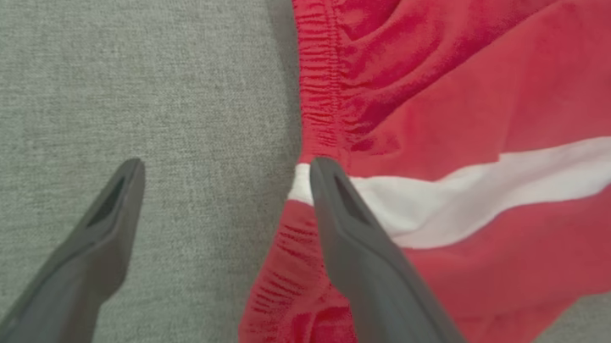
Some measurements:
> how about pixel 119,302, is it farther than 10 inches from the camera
No.
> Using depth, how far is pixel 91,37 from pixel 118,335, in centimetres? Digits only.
11.3
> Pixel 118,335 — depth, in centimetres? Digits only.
12.2
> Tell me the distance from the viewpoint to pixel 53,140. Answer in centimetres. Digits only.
13.1
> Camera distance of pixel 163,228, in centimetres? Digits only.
13.7
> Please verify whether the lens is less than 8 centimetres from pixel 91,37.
No.
